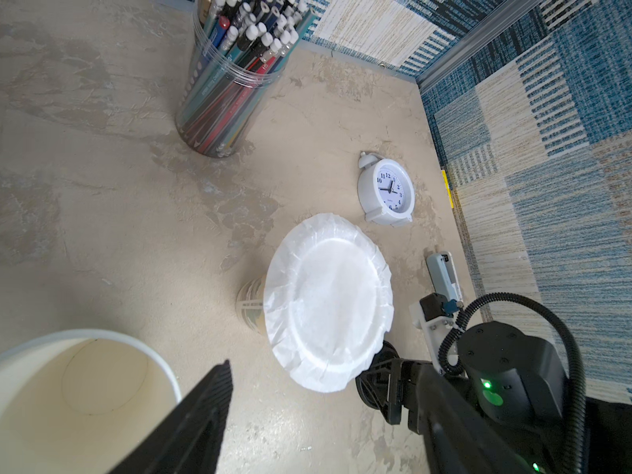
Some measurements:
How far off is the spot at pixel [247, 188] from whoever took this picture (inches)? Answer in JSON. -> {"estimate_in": 14.1}
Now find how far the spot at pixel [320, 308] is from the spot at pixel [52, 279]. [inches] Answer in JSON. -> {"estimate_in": 9.7}
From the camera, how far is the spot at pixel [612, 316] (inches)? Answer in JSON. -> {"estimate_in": 18.1}
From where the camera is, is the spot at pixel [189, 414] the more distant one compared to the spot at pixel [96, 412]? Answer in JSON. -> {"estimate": false}
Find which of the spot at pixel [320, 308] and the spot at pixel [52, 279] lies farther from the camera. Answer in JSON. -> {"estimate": "spot at pixel [52, 279]"}
